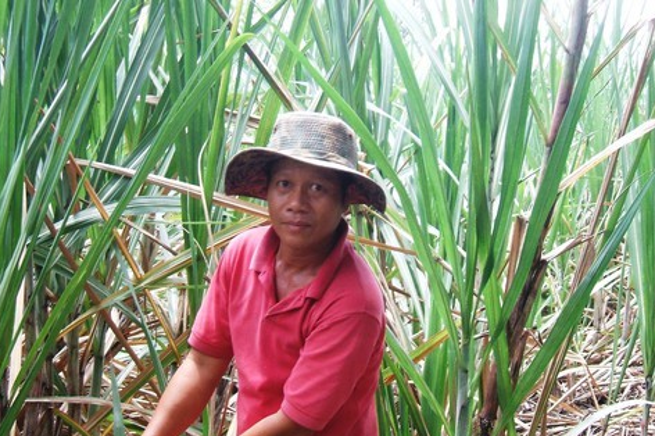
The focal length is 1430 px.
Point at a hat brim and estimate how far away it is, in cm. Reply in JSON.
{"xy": [258, 177], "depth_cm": 305.2}
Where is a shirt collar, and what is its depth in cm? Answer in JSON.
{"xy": [325, 268], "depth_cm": 291.0}
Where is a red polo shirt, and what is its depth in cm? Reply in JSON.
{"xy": [301, 385], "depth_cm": 283.7}
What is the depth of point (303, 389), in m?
2.830
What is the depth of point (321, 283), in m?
2.905
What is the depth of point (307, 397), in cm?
283.0
